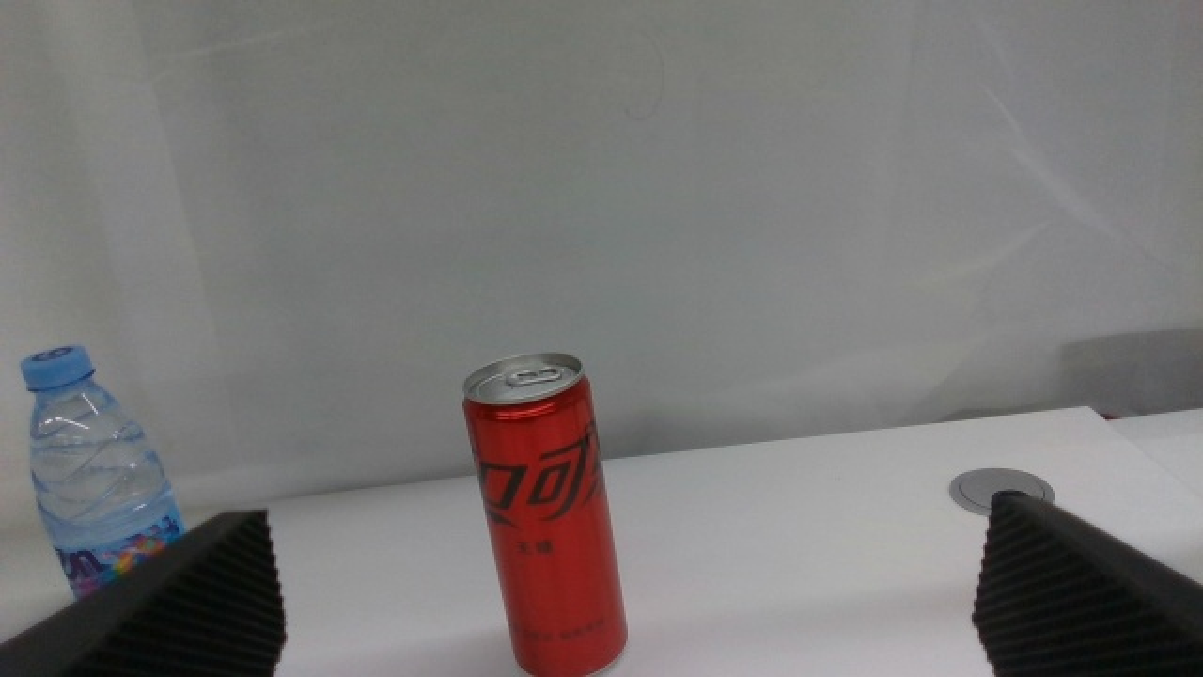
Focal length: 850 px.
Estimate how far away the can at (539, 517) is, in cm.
37.6
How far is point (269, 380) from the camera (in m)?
0.60
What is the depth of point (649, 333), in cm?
60.7
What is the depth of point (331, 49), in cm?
53.3
